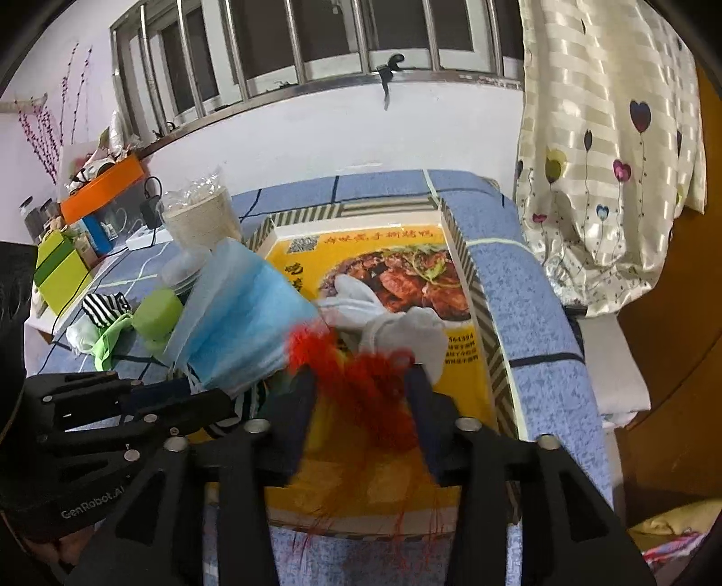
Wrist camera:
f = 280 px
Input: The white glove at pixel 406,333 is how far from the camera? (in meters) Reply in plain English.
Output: About 0.134 m from the camera.
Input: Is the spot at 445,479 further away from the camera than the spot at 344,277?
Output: no
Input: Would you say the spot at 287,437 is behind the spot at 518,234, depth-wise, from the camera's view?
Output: no
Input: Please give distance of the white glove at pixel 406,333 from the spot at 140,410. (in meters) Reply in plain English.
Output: It's about 0.137 m.
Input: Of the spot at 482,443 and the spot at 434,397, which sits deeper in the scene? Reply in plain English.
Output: The spot at 434,397, by depth.
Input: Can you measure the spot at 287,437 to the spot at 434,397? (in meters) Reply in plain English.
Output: Best guess: 0.052 m.
